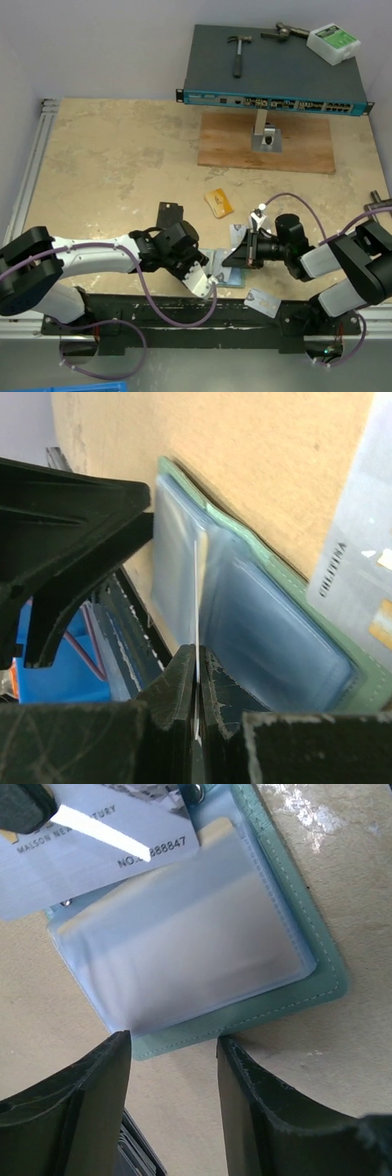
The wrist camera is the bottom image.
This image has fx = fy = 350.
Relative to the end effector, the silver credit card at pixel (x=86, y=858) falls on the left.
To grasp the teal card holder at pixel (x=323, y=980), the jaws have to slide right.
Moving straight along its axis, the tool tip reaches the level of the silver credit card at pixel (x=86, y=858) after three centimetres.
The range from the camera to the teal card holder at pixel (x=323, y=980) is twelve centimetres.
